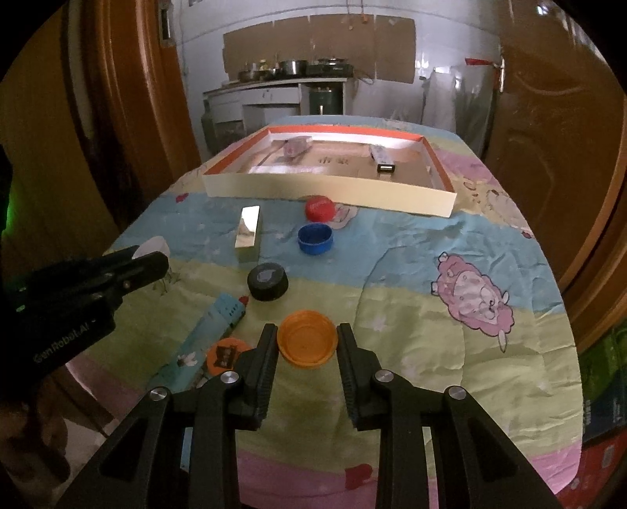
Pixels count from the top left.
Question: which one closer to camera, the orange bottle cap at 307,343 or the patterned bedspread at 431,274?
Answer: the orange bottle cap

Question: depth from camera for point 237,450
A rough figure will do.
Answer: 10 cm

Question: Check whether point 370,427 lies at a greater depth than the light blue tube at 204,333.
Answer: no

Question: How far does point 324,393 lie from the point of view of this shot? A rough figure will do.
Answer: 13 cm

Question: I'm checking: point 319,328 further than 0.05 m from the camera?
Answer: yes

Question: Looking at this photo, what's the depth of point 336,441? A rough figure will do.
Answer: 11 cm

